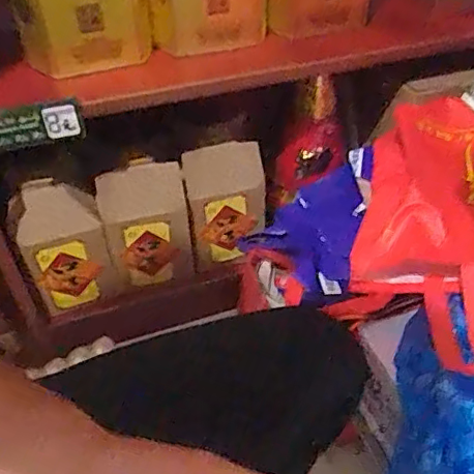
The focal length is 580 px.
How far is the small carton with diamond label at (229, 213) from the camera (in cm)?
89.4
